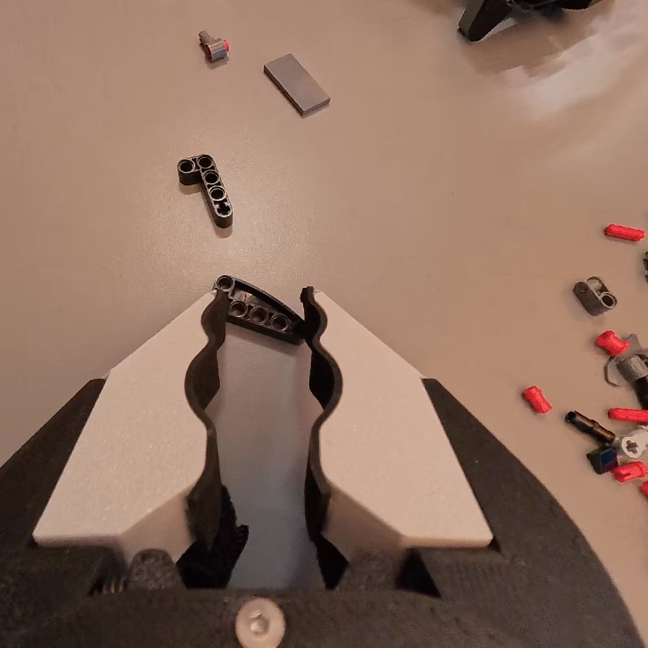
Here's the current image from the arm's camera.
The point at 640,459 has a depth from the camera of 18 cm.
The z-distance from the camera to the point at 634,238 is 21 cm.
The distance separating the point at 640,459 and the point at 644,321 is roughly 6 cm.
